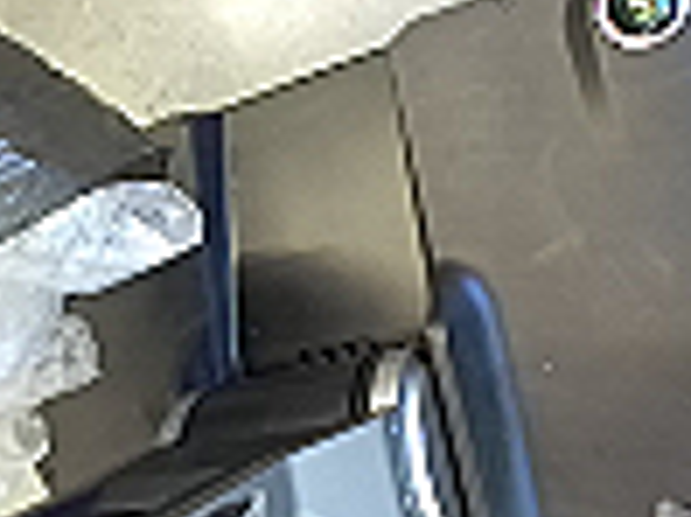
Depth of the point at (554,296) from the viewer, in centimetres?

39.4 centimetres

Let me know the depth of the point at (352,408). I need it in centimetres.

35.6 centimetres

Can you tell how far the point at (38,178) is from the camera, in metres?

0.285 metres

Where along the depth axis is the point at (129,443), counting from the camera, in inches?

21.0 inches

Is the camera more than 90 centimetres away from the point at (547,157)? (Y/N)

N

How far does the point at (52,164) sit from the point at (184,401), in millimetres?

200 millimetres

